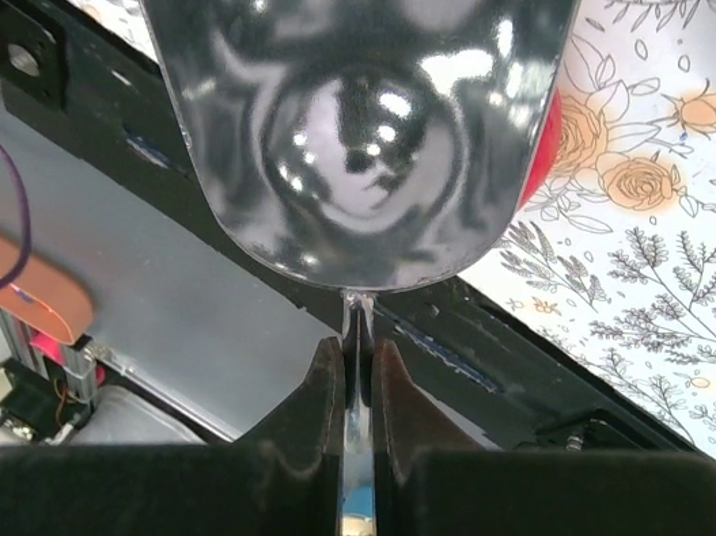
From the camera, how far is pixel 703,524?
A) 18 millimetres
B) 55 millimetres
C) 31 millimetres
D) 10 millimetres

C)

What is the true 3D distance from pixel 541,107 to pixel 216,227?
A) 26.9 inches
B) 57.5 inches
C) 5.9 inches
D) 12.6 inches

D)

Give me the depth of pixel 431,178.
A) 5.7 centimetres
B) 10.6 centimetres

B)

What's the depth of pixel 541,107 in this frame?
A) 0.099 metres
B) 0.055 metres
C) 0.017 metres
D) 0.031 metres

A)

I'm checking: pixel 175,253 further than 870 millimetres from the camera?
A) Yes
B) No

B)

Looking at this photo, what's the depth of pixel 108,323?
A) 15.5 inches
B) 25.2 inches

B)

